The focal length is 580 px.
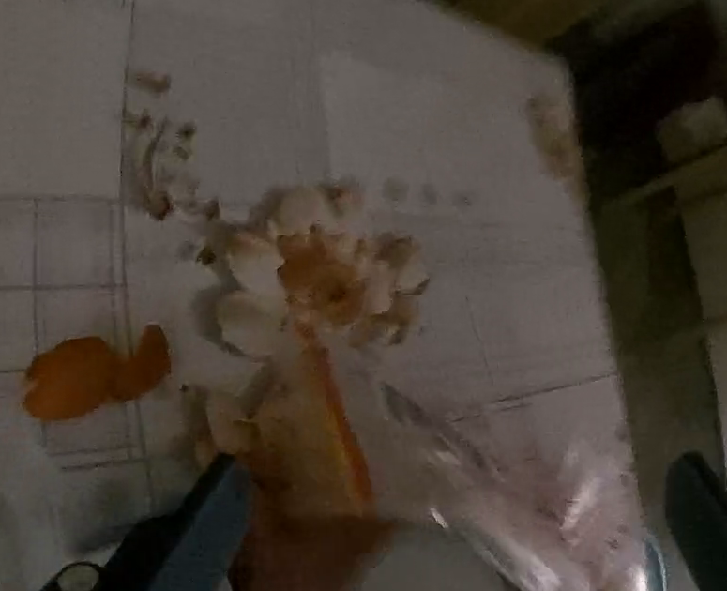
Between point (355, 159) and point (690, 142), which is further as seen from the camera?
point (690, 142)

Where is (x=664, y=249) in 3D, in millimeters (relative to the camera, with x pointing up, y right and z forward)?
(133, 816, 1416)

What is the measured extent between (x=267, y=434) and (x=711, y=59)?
134.2cm

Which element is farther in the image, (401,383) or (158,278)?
(401,383)

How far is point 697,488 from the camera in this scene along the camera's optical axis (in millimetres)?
89

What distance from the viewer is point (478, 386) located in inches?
11.43

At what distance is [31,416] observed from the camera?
6.85 inches

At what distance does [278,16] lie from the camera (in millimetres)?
287

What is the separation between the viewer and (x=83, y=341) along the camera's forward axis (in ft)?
0.611

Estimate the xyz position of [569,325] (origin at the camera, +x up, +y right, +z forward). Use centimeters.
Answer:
(-1.8, 13.0, 34.7)

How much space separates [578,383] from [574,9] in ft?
4.016

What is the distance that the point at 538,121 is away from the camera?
1.292ft

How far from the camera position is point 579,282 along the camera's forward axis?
36.5 centimetres

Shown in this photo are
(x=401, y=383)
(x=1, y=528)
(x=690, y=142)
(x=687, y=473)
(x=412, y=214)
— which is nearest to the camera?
(x=687, y=473)

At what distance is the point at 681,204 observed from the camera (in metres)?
1.452

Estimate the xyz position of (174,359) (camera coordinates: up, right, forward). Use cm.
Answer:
(-2.4, -7.3, 21.1)

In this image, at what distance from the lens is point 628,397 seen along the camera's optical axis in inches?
44.12

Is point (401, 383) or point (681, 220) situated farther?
point (681, 220)

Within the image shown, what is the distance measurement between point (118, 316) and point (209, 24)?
154mm

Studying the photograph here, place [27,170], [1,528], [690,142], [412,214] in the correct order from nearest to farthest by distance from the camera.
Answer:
[1,528] < [27,170] < [412,214] < [690,142]

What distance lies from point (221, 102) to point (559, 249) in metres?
0.232

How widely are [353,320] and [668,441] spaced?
119.6 cm

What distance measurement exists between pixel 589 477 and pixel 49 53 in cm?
36.6
